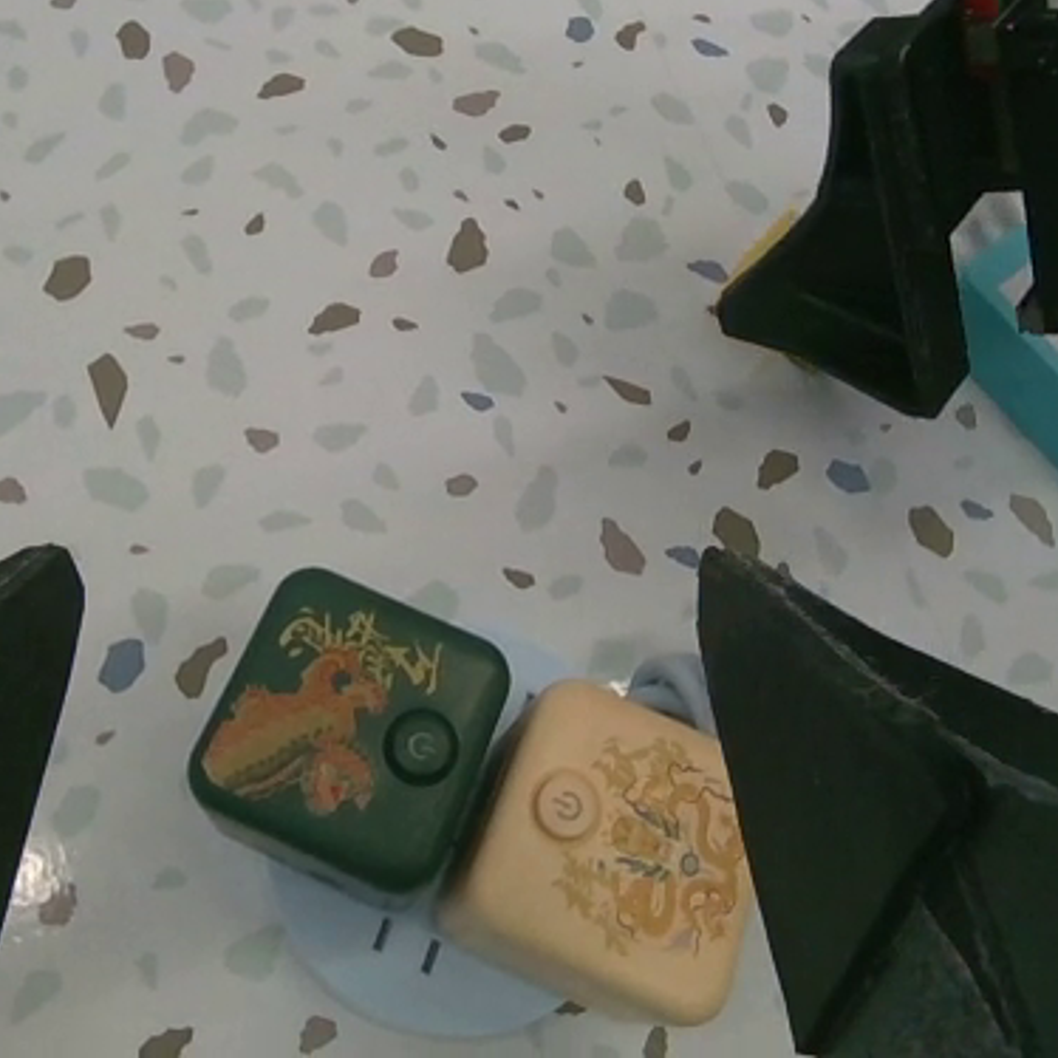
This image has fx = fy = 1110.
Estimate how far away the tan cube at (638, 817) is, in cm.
22.6
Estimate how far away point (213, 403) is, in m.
0.359
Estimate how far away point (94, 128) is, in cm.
40.5
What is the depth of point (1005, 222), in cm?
43.4
